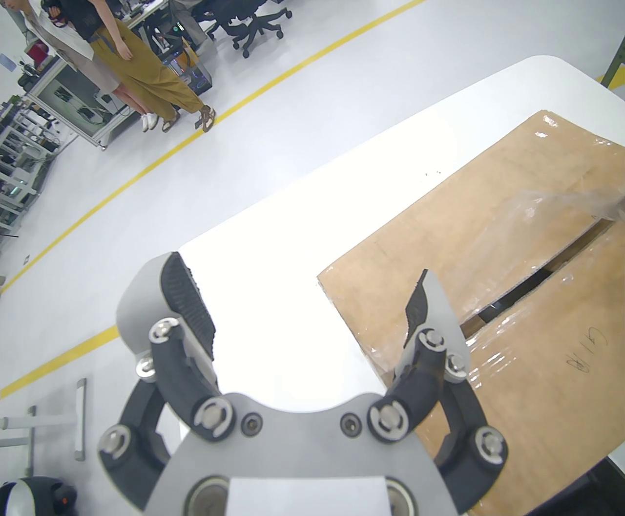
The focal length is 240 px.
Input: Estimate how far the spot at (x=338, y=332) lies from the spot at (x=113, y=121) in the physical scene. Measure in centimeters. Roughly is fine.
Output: 361
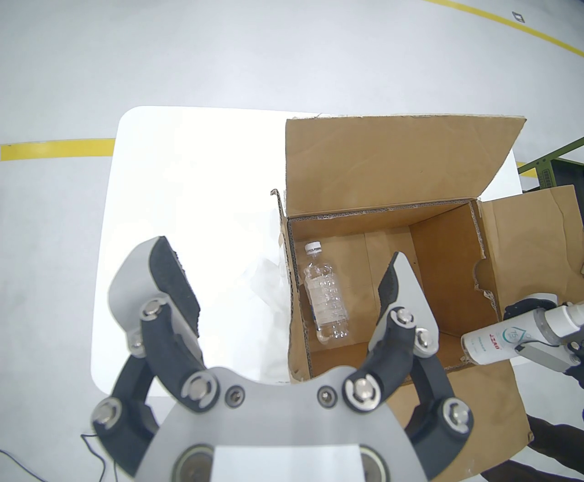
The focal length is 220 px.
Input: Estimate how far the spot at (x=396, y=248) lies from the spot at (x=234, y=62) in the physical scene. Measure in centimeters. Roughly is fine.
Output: 141
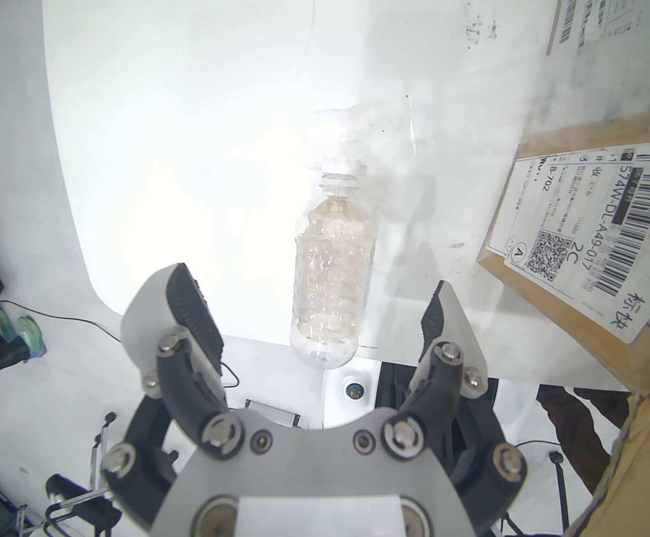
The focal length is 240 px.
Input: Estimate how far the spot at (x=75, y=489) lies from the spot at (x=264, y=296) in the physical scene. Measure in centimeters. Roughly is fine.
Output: 173
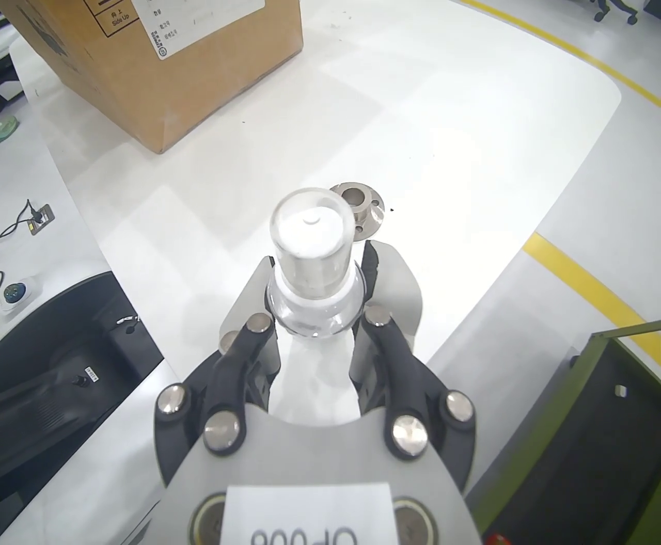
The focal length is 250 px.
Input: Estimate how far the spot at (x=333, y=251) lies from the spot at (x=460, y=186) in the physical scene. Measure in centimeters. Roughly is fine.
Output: 21
